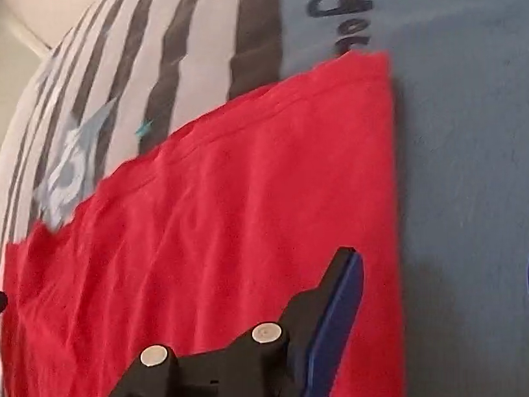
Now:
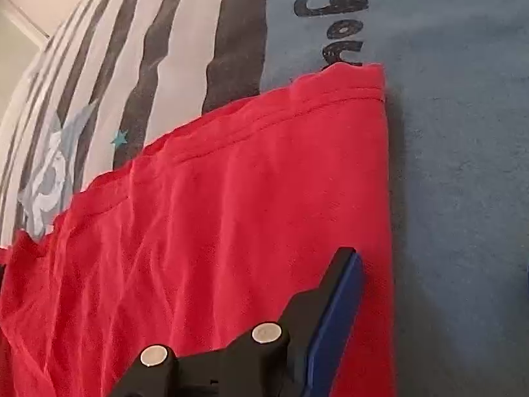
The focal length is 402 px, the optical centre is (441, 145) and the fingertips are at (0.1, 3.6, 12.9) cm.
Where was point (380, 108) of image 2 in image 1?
[388, 89]
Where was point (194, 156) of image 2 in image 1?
[223, 134]
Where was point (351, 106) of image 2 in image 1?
[362, 88]
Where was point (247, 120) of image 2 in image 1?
[273, 101]
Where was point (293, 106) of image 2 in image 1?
[313, 87]
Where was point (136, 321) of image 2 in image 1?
[167, 289]
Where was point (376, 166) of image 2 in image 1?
[387, 138]
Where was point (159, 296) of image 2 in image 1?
[189, 261]
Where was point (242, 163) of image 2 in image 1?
[268, 139]
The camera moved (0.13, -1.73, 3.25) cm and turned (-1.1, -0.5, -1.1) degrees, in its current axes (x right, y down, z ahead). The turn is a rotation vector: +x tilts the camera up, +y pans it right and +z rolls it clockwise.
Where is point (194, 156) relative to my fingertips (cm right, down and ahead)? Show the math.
In image 1: (223, 134)
Lens distortion: too large to triangulate
Depth by eye ≈ 17.0 cm
Right of the camera ≈ -12.1 cm
Down from the camera ≈ 0.5 cm
Offset = (right, down, depth) - fingertips = (-12.1, 0.5, 17.0) - (0.1, 3.6, 12.9) = (-12.2, -3.1, 4.1) cm
Between the fingers? no
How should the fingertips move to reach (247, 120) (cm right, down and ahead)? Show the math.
In image 1: (273, 101)
Lens distortion: too large to triangulate
Depth by eye ≈ 17.1 cm
Right of the camera ≈ -9.0 cm
Down from the camera ≈ -1.2 cm
Offset = (right, down, depth) - fingertips = (-9.0, -1.2, 17.1) - (0.1, 3.6, 12.9) = (-9.1, -4.8, 4.2) cm
Between the fingers? no
